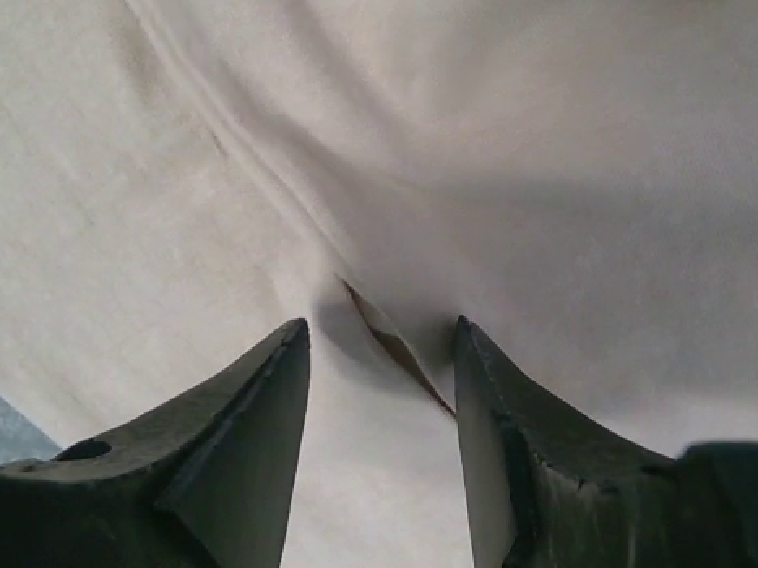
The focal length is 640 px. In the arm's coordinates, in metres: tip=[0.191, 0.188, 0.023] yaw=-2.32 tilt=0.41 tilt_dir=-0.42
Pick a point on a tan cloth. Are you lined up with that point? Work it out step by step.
Tan cloth: at (185, 101)
Going straight down, the gripper lands at: (384, 322)
Gap right in the picture ≈ -0.044 m
Gap up in the picture ≈ 0.050 m
Picture right, in the arm's axes = (cos(yaw), sin(yaw)) = (cos(-2.32), sin(-2.32)) = (-0.681, -0.732)
Picture up, in the arm's axes = (-sin(yaw), cos(yaw)) = (0.732, -0.681)
Move = gap right × picture right + gap up × picture up = -0.044 × (-0.681, -0.732) + 0.050 × (0.732, -0.681) = (0.067, -0.002) m
Goal = tip + move = (0.191, 0.188) + (0.067, -0.002) = (0.258, 0.186) m
Distance to move = √(0.067² + (-0.002)²) = 0.067 m
Lined up (within 0.02 m)? 0.067 ≥ 0.02, so no
